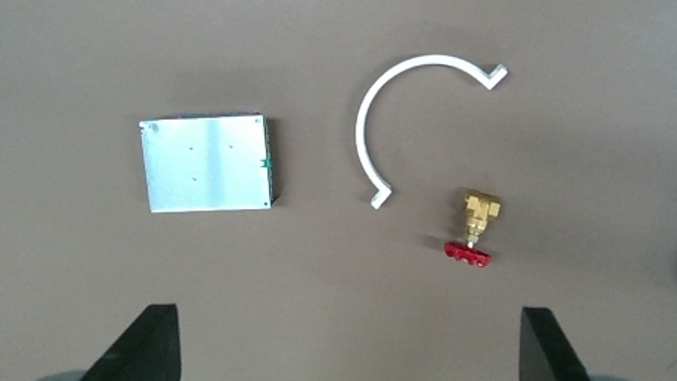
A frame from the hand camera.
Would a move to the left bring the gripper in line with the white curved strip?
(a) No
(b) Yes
(a) No
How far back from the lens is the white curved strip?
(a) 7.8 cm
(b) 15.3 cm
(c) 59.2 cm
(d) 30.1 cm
(c) 59.2 cm
